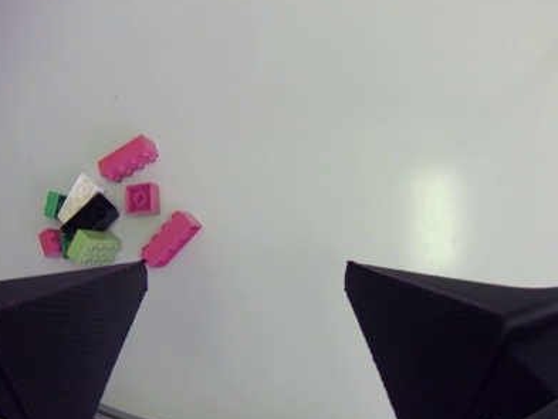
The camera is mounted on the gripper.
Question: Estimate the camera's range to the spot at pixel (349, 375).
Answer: ~29.9 cm

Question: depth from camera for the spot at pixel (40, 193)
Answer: ~35.4 cm

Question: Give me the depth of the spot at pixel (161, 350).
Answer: ~31.8 cm

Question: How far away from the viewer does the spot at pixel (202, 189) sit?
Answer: ~33.2 cm

